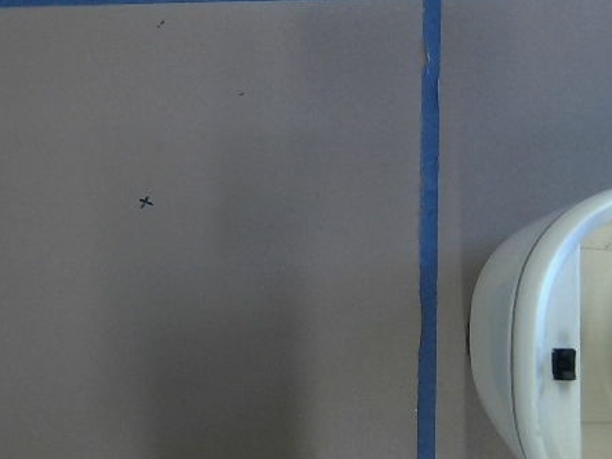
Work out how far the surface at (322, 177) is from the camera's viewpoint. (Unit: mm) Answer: That's 377 millimeters.
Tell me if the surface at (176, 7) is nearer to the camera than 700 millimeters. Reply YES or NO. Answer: YES
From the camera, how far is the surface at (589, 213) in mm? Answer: Maybe 231 millimeters.
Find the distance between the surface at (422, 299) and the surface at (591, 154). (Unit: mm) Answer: Roughly 127 millimeters.
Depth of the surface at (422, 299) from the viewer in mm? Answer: It's roughly 369 millimeters from the lens.
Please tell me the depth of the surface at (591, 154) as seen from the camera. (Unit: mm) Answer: Depth: 368 millimeters.
